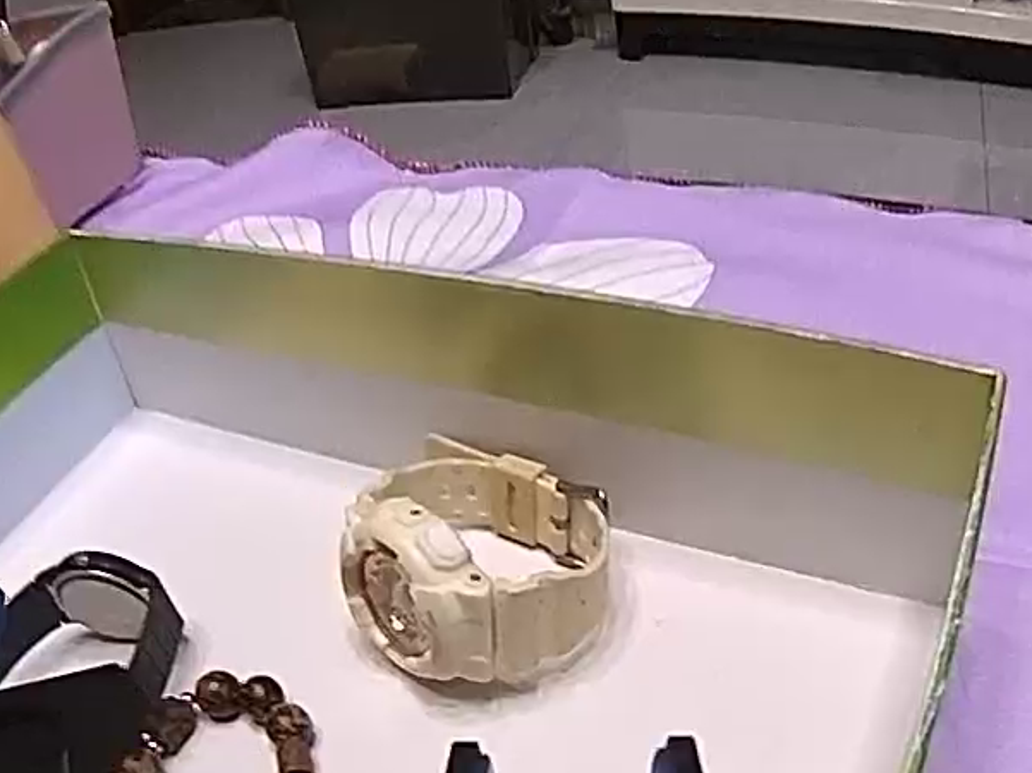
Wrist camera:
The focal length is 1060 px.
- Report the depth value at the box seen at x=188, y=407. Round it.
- The box seen at x=188, y=407 has a depth from the camera of 13 inches.
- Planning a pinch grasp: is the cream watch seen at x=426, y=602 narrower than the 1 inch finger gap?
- no
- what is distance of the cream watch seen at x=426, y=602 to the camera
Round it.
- Along the camera's viewing axis, the cream watch seen at x=426, y=602 is 9 inches out.
